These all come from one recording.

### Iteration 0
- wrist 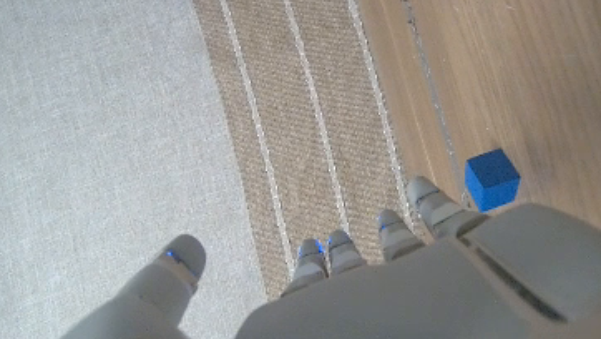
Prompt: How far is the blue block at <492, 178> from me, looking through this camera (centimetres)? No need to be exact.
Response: 23 cm

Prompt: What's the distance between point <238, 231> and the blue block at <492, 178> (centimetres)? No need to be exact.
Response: 49 cm


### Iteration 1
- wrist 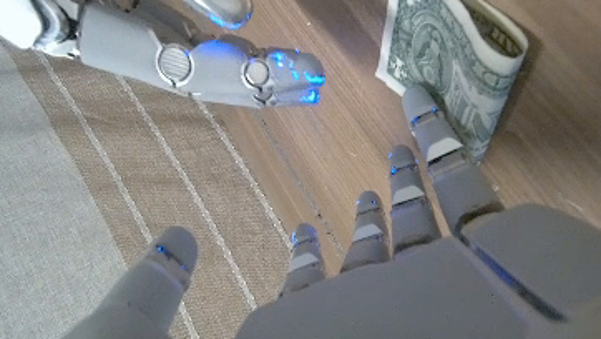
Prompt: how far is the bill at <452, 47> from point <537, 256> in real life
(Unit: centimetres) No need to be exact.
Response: 11 cm

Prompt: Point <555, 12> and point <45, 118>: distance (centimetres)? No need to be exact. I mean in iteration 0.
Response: 79 cm

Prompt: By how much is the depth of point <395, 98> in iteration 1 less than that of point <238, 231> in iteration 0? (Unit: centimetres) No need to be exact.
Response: 44 cm

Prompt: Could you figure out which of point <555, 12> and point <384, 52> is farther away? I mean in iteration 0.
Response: Point <384, 52>

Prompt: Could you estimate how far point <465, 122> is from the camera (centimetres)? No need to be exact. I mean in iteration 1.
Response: 16 cm

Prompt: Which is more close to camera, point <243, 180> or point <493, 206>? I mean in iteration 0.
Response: Point <493, 206>

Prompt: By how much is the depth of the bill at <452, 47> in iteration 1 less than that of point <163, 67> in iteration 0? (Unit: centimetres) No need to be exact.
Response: 53 cm

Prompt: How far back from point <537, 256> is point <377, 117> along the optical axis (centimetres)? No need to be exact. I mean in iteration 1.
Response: 17 cm

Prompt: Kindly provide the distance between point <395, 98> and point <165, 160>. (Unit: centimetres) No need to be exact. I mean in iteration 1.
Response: 66 cm

